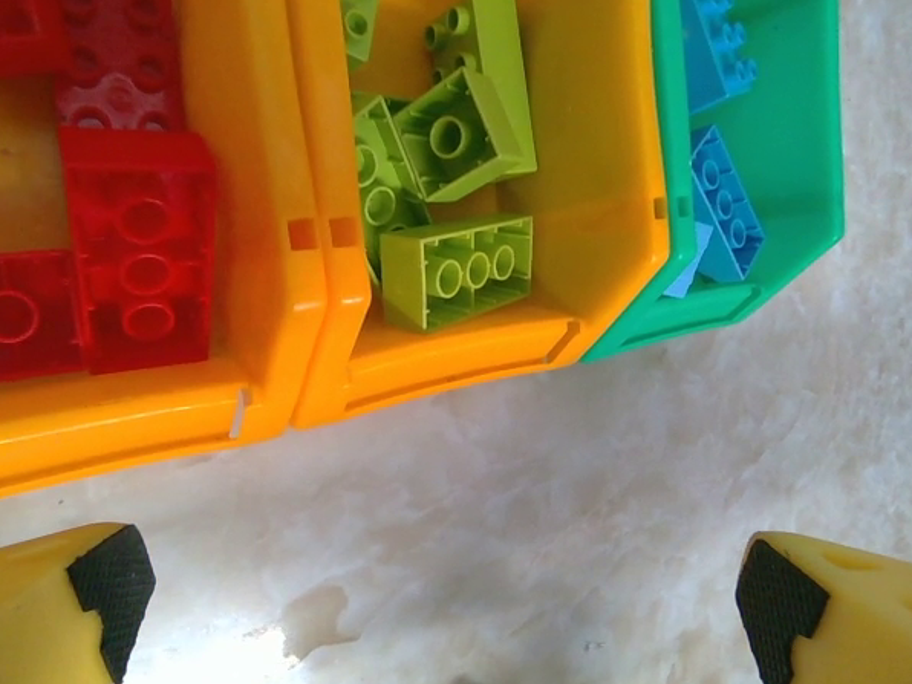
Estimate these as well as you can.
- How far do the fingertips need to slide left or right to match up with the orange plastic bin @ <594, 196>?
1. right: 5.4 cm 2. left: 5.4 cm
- 1.
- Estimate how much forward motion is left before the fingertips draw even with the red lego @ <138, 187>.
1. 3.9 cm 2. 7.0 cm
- 2.
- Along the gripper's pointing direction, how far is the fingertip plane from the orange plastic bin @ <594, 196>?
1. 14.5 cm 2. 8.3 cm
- 1.
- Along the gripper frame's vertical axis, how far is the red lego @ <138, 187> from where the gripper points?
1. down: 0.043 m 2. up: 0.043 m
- 2.
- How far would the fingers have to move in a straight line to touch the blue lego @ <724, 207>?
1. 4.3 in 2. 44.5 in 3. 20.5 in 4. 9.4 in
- 4.
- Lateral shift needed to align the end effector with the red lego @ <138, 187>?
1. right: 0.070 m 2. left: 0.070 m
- 2.
